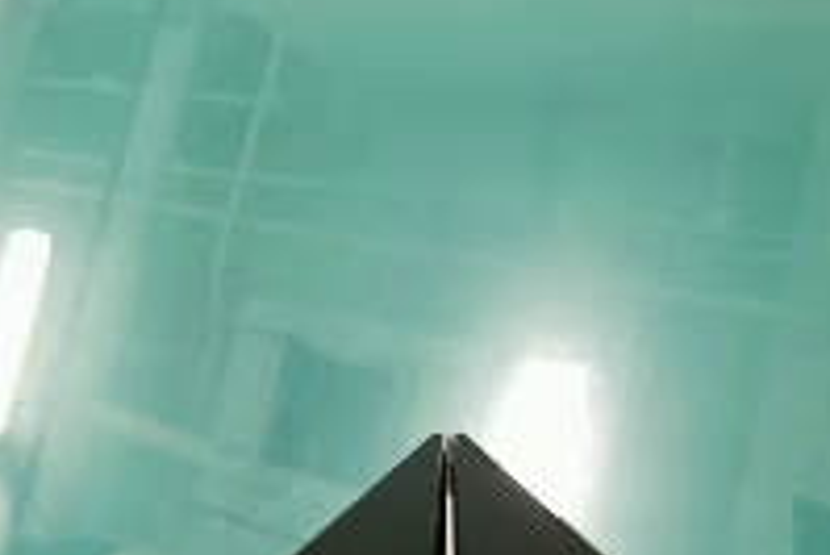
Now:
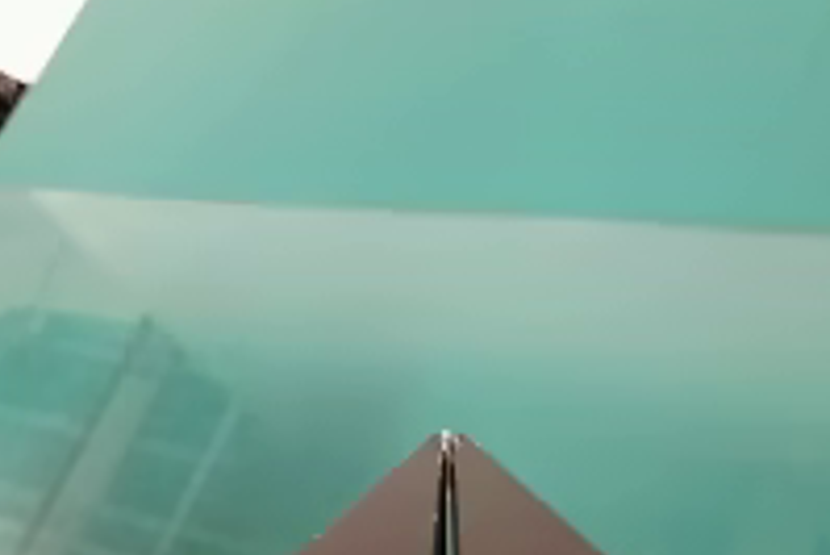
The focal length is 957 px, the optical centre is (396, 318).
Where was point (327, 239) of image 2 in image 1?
out of view
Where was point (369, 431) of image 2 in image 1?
[306, 7]
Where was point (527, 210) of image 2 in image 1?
out of view
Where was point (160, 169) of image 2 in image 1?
out of view
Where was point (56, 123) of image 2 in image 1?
out of view
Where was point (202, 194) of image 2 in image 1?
out of view
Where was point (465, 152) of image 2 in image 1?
out of view
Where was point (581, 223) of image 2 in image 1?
out of view
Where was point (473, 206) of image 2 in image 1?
out of view
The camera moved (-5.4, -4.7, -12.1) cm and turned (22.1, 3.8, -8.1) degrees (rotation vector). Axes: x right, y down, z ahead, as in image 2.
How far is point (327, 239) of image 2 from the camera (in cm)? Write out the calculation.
Same point in image 1: out of view, so can't triangulate
Depth ≈ 75.2 cm
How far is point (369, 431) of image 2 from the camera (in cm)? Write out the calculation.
Same point in image 1: (306, 7)
Lens distortion: small
Without the rotation = (306, 7) rotated by (-22.1, -3.8, 8.1) degrees = (264, 371)
Shift in x = 264 - 369 = -105 px
Pixels from centre = 264 - 396 = -132 px
Depth = (focal length * move right - pixels from centre * move ahead) / shift = (957 * (-5.4) - (-132) * (-12.1)) / (-105) = (-5167.8 - 1597.2) / (-105) = -6765 / (-105) = 64.4 cm
